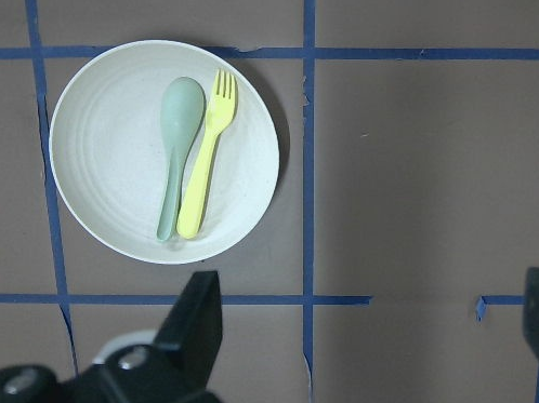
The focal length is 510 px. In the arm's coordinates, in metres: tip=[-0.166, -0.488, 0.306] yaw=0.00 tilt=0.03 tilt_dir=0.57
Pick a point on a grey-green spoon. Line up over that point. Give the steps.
Grey-green spoon: at (175, 147)
Spot straight below the gripper: (345, 140)
Error right in the picture ≈ -0.150 m
Error up in the picture ≈ -0.003 m
Picture right, in the arm's axes = (cos(yaw), sin(yaw)) = (cos(0.00), sin(0.00)) = (1.000, 0.000)
Picture up, in the arm's axes = (-sin(yaw), cos(yaw)) = (0.000, 1.000)
Move = error right × picture right + error up × picture up = -0.150 × (1.000, 0.000) + (-0.003) × (0.000, 1.000) = (-0.150, -0.003) m
New position = tip + move = (-0.166, -0.488) + (-0.150, -0.003) = (-0.316, -0.491) m
Length of the move = √((-0.150)² + (-0.003)²) = 0.150 m
Lined up before the move (within 0.02 m)? 0.150 ≥ 0.02, so no
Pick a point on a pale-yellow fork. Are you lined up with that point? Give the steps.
Pale-yellow fork: at (208, 168)
Spot straight below the gripper: (345, 140)
Error right in the picture ≈ -0.123 m
Error up in the picture ≈ -0.022 m
Picture right, in the arm's axes = (cos(yaw), sin(yaw)) = (cos(0.00), sin(0.00)) = (1.000, 0.000)
Picture up, in the arm's axes = (-sin(yaw), cos(yaw)) = (0.000, 1.000)
Move = error right × picture right + error up × picture up = -0.123 × (1.000, 0.000) + (-0.022) × (0.000, 1.000) = (-0.123, -0.022) m
New position = tip + move = (-0.166, -0.488) + (-0.123, -0.022) = (-0.289, -0.510) m
Length of the move = √((-0.123)² + (-0.022)²) = 0.125 m
Lined up (within 0.02 m)? 0.125 ≥ 0.02, so no
